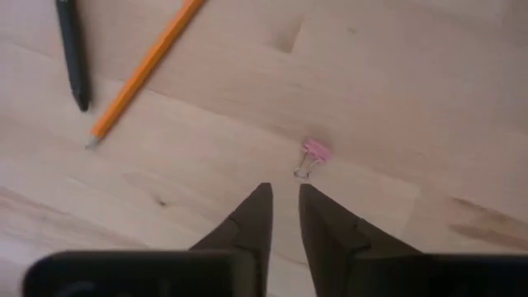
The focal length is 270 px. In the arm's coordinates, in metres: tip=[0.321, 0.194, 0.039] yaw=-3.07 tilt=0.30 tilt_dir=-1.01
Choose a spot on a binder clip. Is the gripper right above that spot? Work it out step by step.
Binder clip: pixel (312, 155)
Spot straight below the gripper: (293, 170)
Gap right in the picture ≈ 0.011 m
Gap up in the picture ≈ 0.008 m
Picture right, in the arm's axes = (cos(yaw), sin(yaw)) = (cos(-3.07), sin(-3.07)) = (-0.997, -0.072)
Picture up, in the arm's axes = (-sin(yaw), cos(yaw)) = (0.072, -0.997)
Move = gap right · picture right + gap up · picture up = 0.011 · (-0.997, -0.072) + 0.008 · (0.072, -0.997) = (-0.010, -0.009) m
New position = tip + move = (0.321, 0.194) + (-0.010, -0.009) = (0.311, 0.185) m
Distance to move = √((-0.010)² + (-0.009)²) = 0.013 m
Lined up (within 0.02 m)? 0.013 < 0.02, so yes
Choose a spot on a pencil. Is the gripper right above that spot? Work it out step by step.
Pencil: pixel (145, 67)
Spot straight below the gripper: (293, 170)
Gap right in the picture ≈ -0.089 m
Gap up in the picture ≈ 0.062 m
Picture right, in the arm's axes = (cos(yaw), sin(yaw)) = (cos(-3.07), sin(-3.07)) = (-0.997, -0.072)
Picture up, in the arm's axes = (-sin(yaw), cos(yaw)) = (0.072, -0.997)
Move = gap right · picture right + gap up · picture up = -0.089 · (-0.997, -0.072) + 0.062 · (0.072, -0.997) = (0.093, -0.055) m
New position = tip + move = (0.321, 0.194) + (0.093, -0.055) = (0.414, 0.139) m
Distance to move = √(0.093² + (-0.055)²) = 0.108 m
Lined up (within 0.02 m)? 0.108 ≥ 0.02, so no
